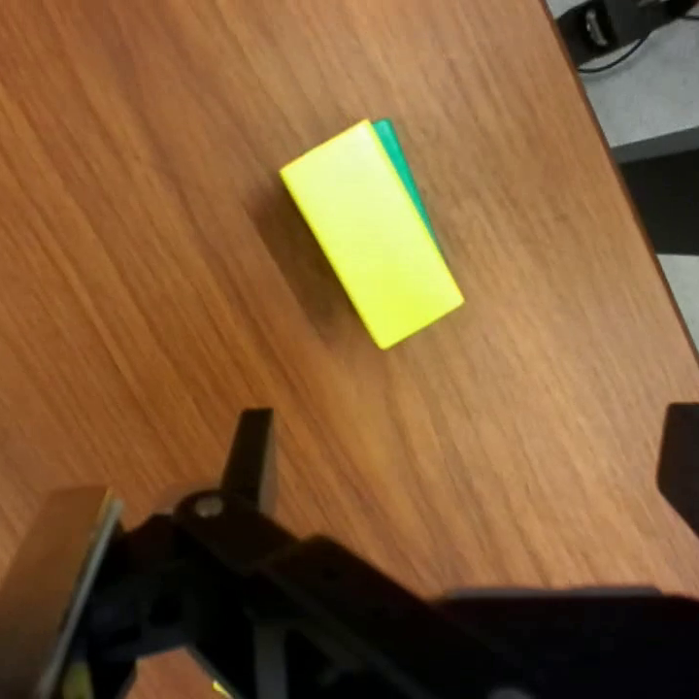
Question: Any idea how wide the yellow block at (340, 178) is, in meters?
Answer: 0.028 meters.

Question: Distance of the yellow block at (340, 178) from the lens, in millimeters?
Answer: 197 millimeters.

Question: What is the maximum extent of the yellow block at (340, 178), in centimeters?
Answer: 5.8 centimeters.

